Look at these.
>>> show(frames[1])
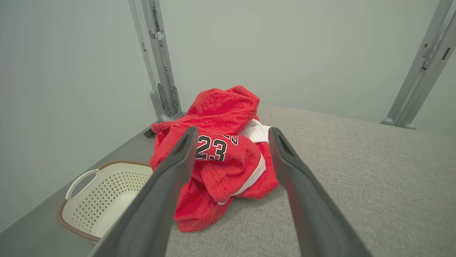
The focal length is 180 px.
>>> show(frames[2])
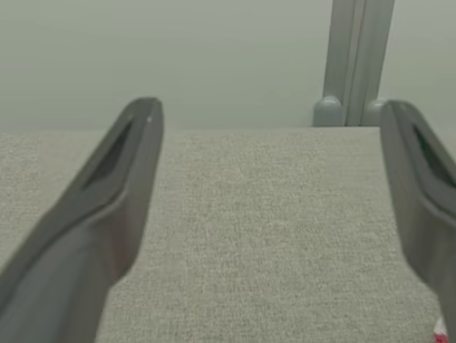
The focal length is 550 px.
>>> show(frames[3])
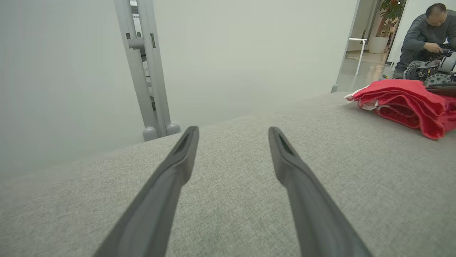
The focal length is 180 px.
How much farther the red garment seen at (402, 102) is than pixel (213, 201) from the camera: 13 cm.
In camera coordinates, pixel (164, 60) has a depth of 47 cm.
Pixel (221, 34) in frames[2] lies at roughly 69 cm from the camera.
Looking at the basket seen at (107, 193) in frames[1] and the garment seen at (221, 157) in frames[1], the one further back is the basket.
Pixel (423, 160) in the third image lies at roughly 20 cm from the camera.
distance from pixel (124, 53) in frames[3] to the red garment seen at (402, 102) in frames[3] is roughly 59 cm
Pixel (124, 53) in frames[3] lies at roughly 43 cm from the camera.
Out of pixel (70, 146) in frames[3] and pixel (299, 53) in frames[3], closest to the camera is pixel (70, 146) in frames[3].
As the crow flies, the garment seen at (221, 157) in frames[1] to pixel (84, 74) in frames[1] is 64 cm.
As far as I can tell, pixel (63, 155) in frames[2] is 40 cm from the camera.
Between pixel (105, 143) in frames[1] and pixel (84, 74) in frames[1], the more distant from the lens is pixel (105, 143) in frames[1].
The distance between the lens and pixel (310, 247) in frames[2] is 31 cm.
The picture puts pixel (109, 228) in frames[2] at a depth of 8 cm.
